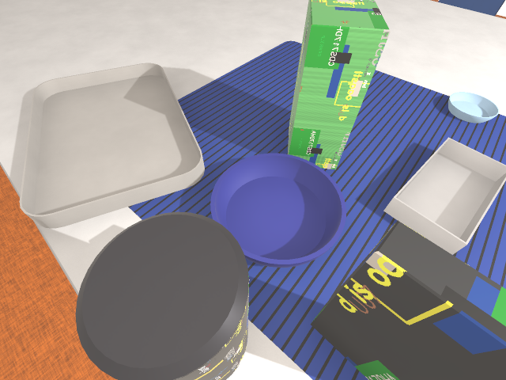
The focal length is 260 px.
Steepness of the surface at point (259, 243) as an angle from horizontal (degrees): 0
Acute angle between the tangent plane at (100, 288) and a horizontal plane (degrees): 0
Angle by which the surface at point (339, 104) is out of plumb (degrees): 0
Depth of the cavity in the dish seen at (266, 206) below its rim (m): 0.024
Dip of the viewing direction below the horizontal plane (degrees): 52
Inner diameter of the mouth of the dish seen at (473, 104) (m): 0.061
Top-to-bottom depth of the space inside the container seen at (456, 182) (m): 0.022
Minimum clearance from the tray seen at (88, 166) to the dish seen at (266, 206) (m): 0.031
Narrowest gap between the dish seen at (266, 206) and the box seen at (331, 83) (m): 0.009
